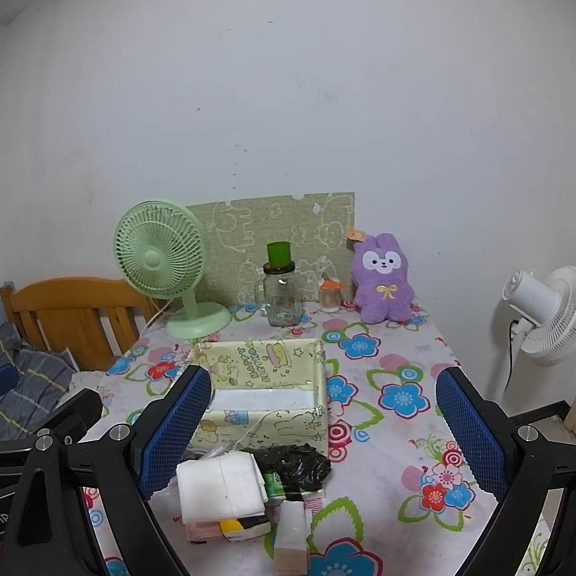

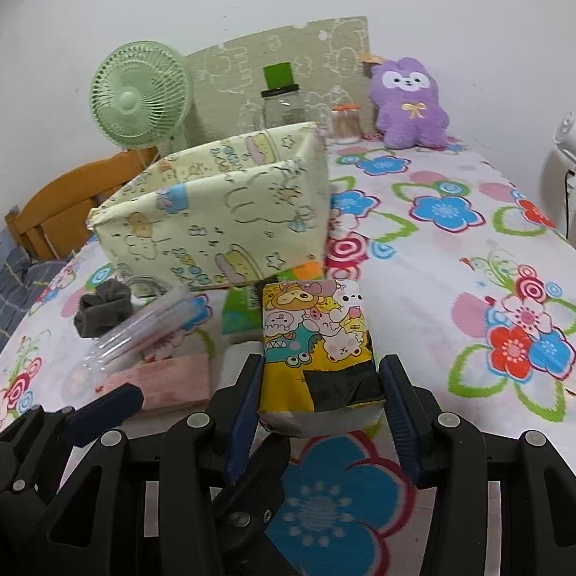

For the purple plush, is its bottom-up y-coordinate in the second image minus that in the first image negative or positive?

positive

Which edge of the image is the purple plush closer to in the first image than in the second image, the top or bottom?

bottom

